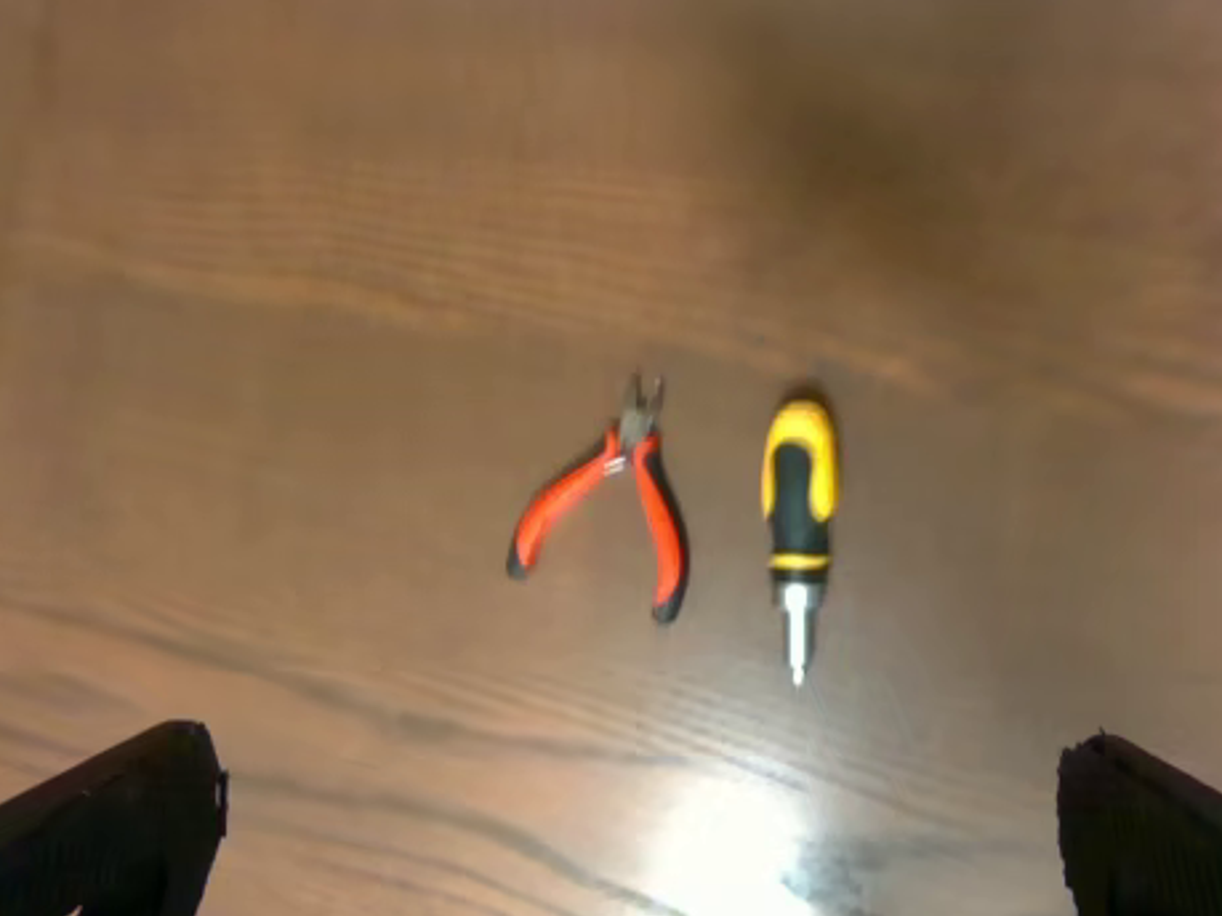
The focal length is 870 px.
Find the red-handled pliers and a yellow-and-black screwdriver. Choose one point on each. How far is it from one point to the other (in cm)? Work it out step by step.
Red-handled pliers: pixel (626, 451), depth ≈ 39.6 cm
Yellow-and-black screwdriver: pixel (800, 467), depth ≈ 35.5 cm
Offset across the image ≈ 7.2 cm
Depth offset = 39.6 - 35.5 = 4.1 cm
Total distance = √(offset across the image² + depth offset²) = √(7.2² + 4.1²) = 8.3 cm
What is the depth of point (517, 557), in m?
0.402
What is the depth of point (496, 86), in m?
0.424
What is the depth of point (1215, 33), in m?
0.355
